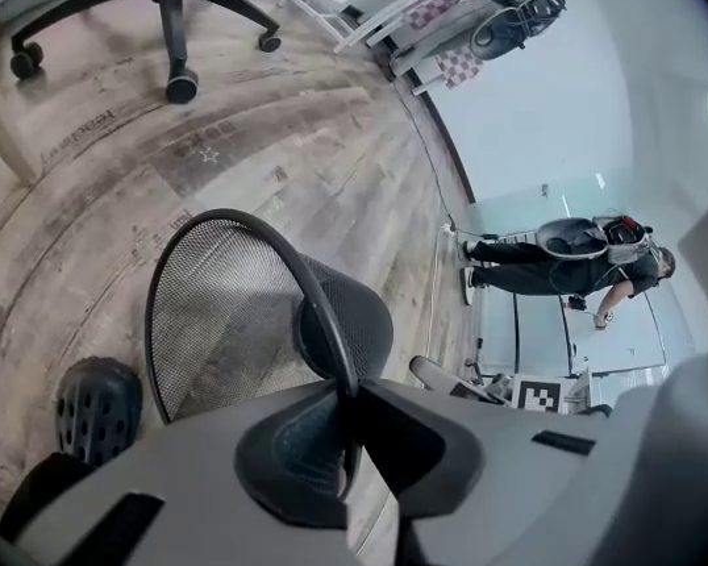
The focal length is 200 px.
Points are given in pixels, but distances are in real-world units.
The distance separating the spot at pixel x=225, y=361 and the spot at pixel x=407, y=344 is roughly 23.7 inches.
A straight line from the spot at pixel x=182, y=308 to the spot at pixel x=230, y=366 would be 4.7 inches long.
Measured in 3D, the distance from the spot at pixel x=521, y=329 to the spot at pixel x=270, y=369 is 78.1 inches.
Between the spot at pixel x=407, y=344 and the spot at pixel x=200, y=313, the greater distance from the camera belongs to the spot at pixel x=407, y=344.
